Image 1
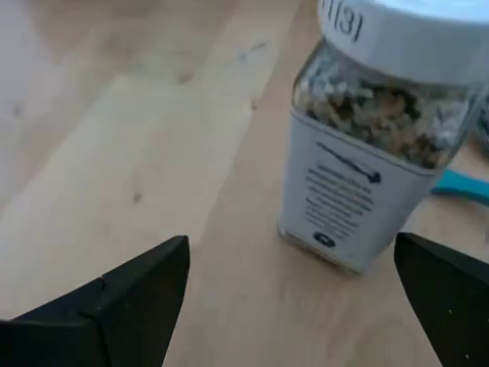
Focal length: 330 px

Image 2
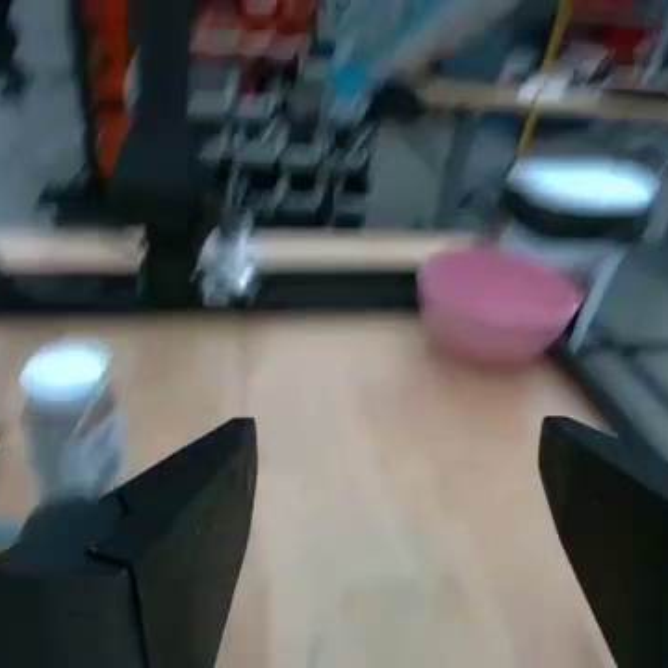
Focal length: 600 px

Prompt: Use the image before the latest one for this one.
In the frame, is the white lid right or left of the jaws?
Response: right

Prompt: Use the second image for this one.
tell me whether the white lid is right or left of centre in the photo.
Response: left

